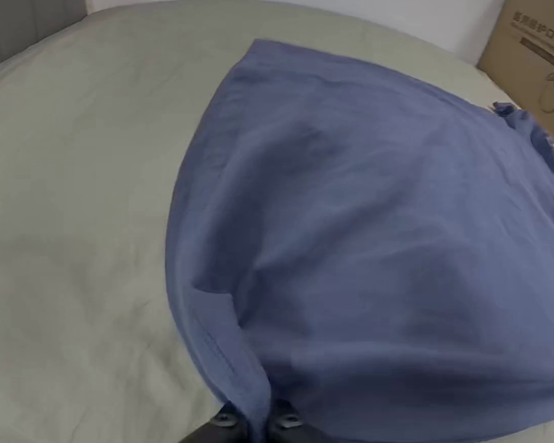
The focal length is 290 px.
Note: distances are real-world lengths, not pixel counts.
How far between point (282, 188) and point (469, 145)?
0.265 metres

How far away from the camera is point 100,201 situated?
164mm

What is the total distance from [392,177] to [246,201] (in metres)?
0.128

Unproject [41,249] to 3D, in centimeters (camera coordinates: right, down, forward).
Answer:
(-14.5, 1.0, 13.9)

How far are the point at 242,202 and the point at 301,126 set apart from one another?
0.104 metres

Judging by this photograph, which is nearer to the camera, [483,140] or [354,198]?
[354,198]

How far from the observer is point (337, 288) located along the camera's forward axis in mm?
181

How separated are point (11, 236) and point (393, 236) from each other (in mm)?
269

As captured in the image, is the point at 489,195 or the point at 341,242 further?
the point at 489,195

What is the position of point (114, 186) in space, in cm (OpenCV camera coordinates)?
(-10.8, -2.8, 17.3)

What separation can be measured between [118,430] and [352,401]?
0.139m

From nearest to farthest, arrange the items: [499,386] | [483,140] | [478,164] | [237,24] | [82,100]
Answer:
1. [499,386]
2. [82,100]
3. [478,164]
4. [483,140]
5. [237,24]

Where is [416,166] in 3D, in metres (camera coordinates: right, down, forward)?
(0.129, -0.056, 0.250)

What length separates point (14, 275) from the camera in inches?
5.06

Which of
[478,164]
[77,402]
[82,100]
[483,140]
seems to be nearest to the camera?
[77,402]

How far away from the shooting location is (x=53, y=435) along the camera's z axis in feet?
0.325

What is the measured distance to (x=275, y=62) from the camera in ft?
1.103

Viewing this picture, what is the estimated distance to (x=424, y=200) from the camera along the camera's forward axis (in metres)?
0.229

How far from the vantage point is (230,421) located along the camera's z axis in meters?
0.075

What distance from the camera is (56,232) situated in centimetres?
14.6

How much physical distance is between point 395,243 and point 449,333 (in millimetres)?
79

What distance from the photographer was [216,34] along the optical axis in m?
0.426
